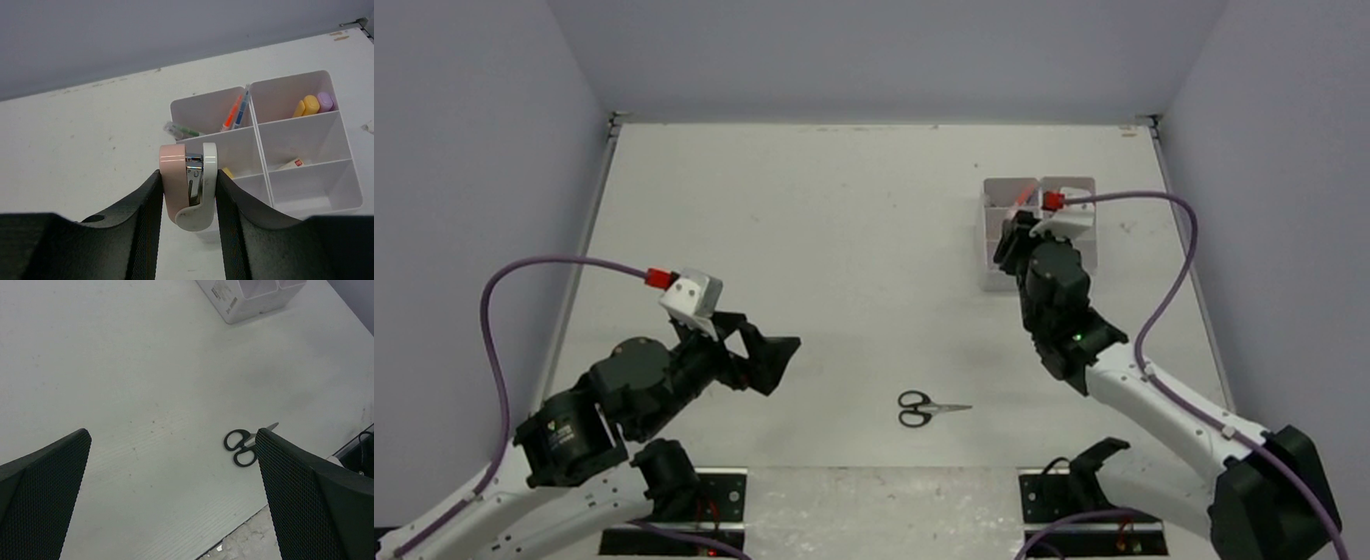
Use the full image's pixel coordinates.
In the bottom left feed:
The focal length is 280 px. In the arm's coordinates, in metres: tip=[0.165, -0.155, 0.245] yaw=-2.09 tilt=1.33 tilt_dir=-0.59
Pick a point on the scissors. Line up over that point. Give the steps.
Scissors: pixel (240, 446)
Going straight down, the gripper lands at: (123, 506)
Offset right in the picture ~ 0.173 m
Offset up in the picture ~ 0.093 m
Picture right, in the arm's axes = (cos(yaw), sin(yaw)) = (cos(-2.09), sin(-2.09)) = (-0.496, -0.868)
Picture up, in the arm's axes = (-sin(yaw), cos(yaw)) = (0.868, -0.496)
Move = offset right * picture right + offset up * picture up = 0.173 * (-0.496, -0.868) + 0.093 * (0.868, -0.496) = (-0.005, -0.196) m
Target = tip + move = (0.165, -0.155) + (-0.005, -0.196) = (0.160, -0.351) m
Distance to move = sqrt((-0.005)**2 + (-0.196)**2) = 0.196 m
Lined up before the move (within 0.02 m)? 0.196 >= 0.02, so no
